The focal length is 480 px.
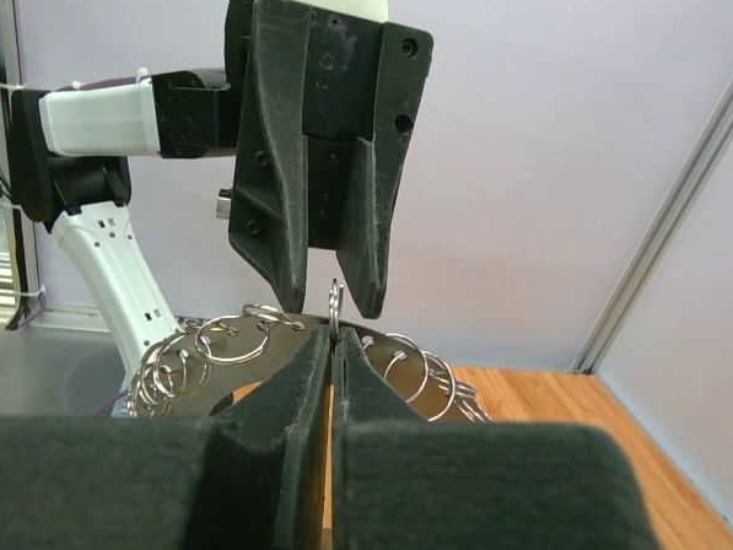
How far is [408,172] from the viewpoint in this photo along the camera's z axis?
2.419ft

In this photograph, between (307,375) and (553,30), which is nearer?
(307,375)

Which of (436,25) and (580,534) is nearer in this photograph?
(580,534)

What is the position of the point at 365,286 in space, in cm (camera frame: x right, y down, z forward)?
(-0.1, 0.4, 16.4)

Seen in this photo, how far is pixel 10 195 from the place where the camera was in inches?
24.23

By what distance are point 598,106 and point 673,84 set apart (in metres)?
0.123

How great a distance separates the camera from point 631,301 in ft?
2.995

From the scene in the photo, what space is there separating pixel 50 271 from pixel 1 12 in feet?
1.134

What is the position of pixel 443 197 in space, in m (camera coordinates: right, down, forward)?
(0.124, -0.125, 0.770)

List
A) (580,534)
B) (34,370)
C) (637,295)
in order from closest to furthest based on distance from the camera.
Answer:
(580,534), (34,370), (637,295)

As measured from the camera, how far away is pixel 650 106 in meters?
0.756

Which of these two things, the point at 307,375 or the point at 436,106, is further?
the point at 436,106

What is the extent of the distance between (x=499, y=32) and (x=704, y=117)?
39.0 centimetres

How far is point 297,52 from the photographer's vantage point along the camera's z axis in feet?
0.580

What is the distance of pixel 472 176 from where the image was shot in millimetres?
760

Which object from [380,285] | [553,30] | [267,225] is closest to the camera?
[380,285]

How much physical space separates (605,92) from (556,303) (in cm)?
38.1

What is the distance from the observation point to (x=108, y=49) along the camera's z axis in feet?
1.914

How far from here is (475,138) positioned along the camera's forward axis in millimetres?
731

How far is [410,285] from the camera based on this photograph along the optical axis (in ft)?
2.750

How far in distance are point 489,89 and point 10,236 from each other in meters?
0.711

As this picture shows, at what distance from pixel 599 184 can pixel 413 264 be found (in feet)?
1.118

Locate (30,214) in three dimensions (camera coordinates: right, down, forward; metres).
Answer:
(-0.333, -0.060, 0.461)
